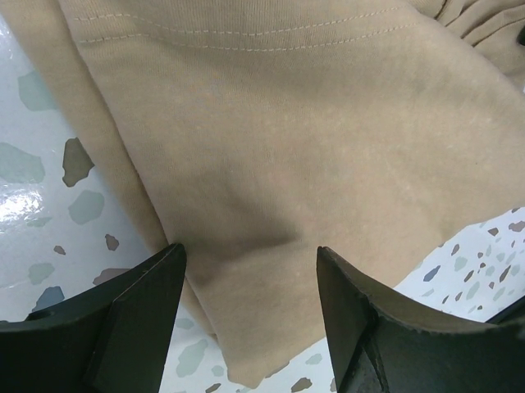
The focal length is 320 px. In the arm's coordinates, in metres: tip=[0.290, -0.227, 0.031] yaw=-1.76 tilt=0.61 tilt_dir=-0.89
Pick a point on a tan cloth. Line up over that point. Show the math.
Tan cloth: pixel (257, 131)
Where the gripper would land: (242, 241)
Gap right in the image ≈ 0.009 m
Gap up in the image ≈ 0.053 m
Image right, in the arm's axes = (cos(yaw), sin(yaw)) = (cos(-1.76), sin(-1.76)) = (-0.188, -0.982)
Image up, in the arm's axes = (-sin(yaw), cos(yaw)) = (0.982, -0.188)
Move = gap right × image right + gap up × image up = 0.009 × (-0.188, -0.982) + 0.053 × (0.982, -0.188) = (0.050, -0.019) m
Target = tip + move = (0.290, -0.227) + (0.050, -0.019) = (0.340, -0.246) m
Length of the move = √(0.050² + (-0.019)²) = 0.053 m
Lined up already (within 0.02 m)? 0.053 ≥ 0.02, so no
